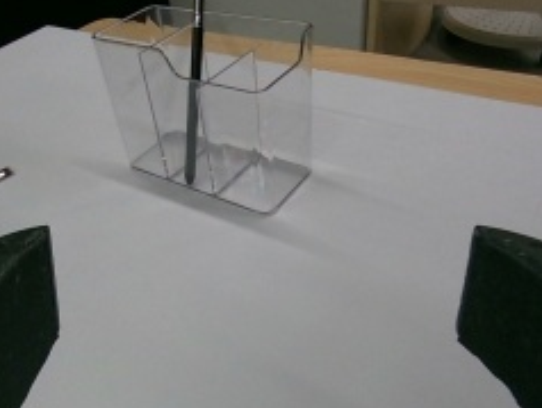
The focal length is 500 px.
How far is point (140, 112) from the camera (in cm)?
32.6
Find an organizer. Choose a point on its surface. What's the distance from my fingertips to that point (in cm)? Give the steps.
Where the fingertips would meet: pixel (251, 247), depth ≈ 11.2 cm
Organizer: pixel (256, 99), depth ≈ 25.9 cm
Forward = object depth - fingertip depth = 25.9 - 11.2 = 14.7 cm
Right of the fingertips ≈ 1.4 cm
Down from the fingertips ≈ -6.9 cm
Distance = √(forward² + right² + down²) = √(14.7² + 1.4² + (-6.9)²) = 16.3 cm
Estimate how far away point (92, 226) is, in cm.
32.8
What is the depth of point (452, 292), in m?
0.248
